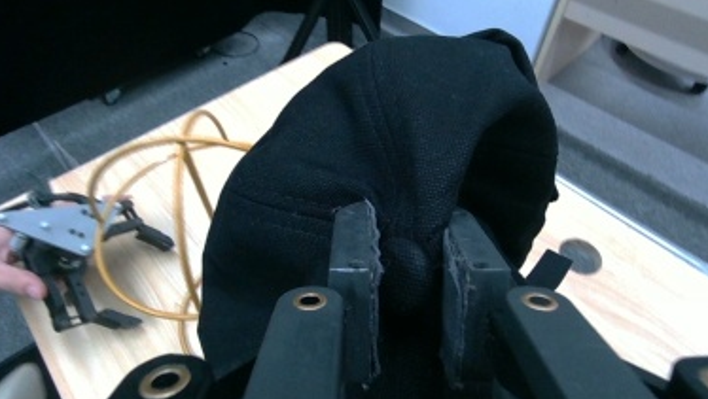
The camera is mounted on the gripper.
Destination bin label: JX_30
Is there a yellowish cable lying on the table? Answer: Yes, a yellowish cable is looped on the table.
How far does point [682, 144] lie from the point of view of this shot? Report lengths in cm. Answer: 142.8
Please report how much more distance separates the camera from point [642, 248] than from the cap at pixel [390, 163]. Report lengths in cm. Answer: 37.8
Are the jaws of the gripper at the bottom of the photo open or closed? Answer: Open, with a gap between them
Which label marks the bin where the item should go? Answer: The item should go in the bin labelled JX_30.
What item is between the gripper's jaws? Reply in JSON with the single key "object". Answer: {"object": "black cap"}
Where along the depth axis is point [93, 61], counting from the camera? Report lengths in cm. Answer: 143.2
